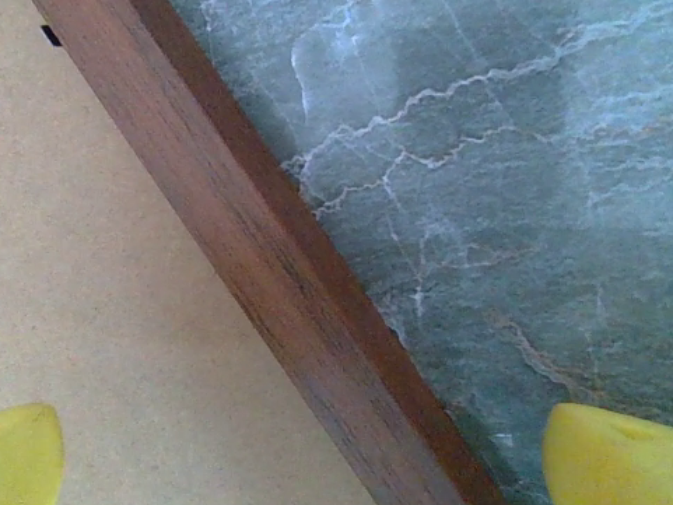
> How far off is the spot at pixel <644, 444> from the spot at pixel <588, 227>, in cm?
Approximately 3.3cm.
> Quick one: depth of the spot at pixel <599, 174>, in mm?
Approximately 90mm.
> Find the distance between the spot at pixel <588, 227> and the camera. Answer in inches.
Approximately 3.6in.
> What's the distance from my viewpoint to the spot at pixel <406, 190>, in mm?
Approximately 97mm.
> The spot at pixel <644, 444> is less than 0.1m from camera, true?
Yep.
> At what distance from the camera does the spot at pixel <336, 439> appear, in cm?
Approximately 10.0cm.
